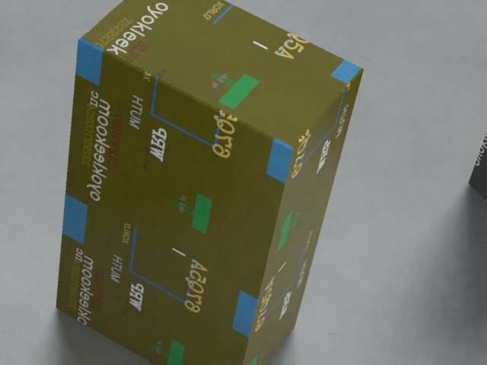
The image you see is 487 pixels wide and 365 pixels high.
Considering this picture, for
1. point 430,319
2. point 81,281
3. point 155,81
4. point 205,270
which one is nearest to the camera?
point 155,81

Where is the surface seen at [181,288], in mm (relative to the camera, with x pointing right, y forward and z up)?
(-26, 634, -45)

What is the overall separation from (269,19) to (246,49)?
0.915ft

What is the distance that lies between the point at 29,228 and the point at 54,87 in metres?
0.10

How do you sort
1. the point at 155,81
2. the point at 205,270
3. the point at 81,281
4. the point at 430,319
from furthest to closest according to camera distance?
the point at 430,319 → the point at 81,281 → the point at 205,270 → the point at 155,81

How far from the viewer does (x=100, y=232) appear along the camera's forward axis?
0.64 metres

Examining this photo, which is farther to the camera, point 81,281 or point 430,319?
point 430,319

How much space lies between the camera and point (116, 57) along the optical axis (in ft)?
1.87

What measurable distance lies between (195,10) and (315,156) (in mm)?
76

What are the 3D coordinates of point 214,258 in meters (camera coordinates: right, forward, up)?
(-0.012, 0.611, -0.031)

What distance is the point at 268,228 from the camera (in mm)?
582

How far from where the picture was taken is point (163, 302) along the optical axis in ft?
2.12

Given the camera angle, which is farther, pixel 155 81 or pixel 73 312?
pixel 73 312

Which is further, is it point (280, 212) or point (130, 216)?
point (130, 216)

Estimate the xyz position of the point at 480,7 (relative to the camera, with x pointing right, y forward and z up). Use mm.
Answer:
(142, 896, 105)

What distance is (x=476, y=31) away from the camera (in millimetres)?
880

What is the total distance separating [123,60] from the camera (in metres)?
0.57

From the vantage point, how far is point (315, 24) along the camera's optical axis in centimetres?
86.3

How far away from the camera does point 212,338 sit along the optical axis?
0.64 m

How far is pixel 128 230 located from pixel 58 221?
109 mm

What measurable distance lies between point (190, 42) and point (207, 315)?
123mm

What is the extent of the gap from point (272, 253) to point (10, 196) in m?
0.19

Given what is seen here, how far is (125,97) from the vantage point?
58.1cm
